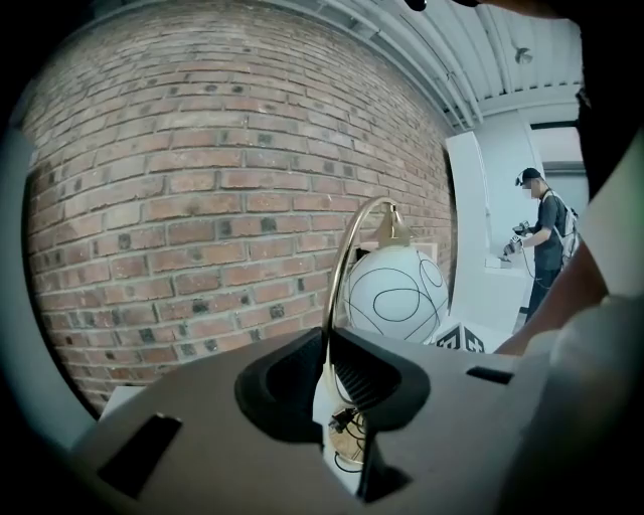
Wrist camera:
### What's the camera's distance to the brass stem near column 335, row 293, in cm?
10.5 cm

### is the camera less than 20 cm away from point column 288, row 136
No

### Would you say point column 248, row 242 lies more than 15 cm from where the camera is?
Yes

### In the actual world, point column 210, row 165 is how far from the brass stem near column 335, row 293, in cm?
40.1 cm

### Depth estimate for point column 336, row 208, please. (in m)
0.466 m

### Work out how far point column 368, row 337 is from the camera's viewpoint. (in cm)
8.9 cm

